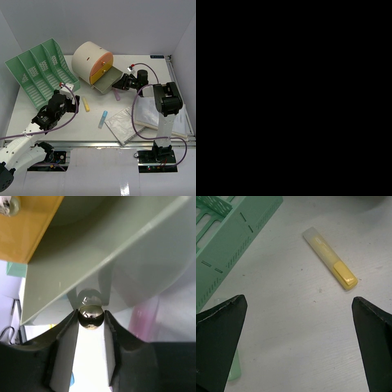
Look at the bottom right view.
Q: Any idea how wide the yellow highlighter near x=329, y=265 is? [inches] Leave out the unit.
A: 1.0
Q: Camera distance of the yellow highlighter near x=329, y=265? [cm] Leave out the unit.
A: 30.9
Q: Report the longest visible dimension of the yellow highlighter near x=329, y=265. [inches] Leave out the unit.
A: 4.8
